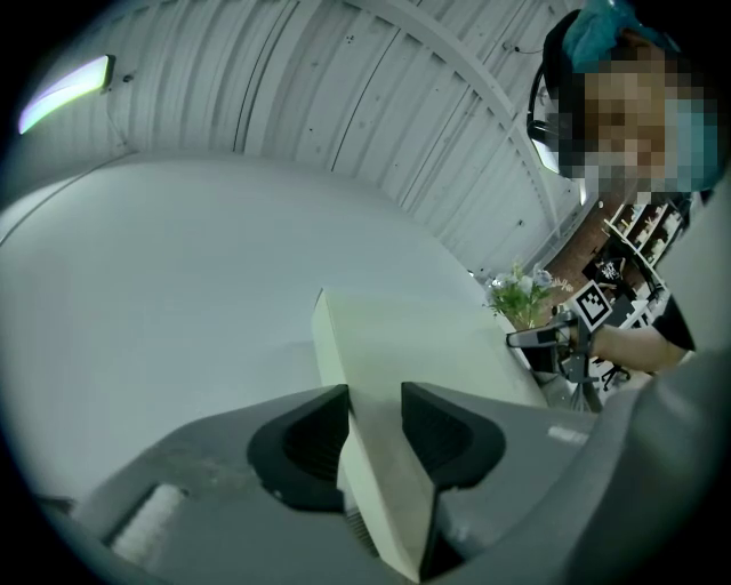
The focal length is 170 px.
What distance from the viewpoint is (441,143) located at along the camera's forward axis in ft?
3.833

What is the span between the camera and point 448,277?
1.811ft

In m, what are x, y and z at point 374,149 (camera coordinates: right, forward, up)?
(0.023, 1.097, 1.144)

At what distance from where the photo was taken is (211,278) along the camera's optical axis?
19.9 cm

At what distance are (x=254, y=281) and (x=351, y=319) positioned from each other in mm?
193

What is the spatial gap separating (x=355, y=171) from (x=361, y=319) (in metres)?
1.480

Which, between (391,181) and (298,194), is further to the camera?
(391,181)

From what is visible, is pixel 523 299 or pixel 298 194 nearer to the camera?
pixel 523 299

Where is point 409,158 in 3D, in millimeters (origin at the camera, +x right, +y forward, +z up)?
(328, 1224, 1183)

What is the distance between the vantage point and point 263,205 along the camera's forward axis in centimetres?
39.7

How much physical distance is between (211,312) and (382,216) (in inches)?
28.04

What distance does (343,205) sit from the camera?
62.9 cm

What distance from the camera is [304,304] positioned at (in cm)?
24.3

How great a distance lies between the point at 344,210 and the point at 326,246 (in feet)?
0.957

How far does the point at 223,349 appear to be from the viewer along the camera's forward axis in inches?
5.99

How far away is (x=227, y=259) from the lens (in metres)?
0.233

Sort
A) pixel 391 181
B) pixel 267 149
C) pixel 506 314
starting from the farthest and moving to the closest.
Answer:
pixel 391 181, pixel 267 149, pixel 506 314

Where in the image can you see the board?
[394,349]
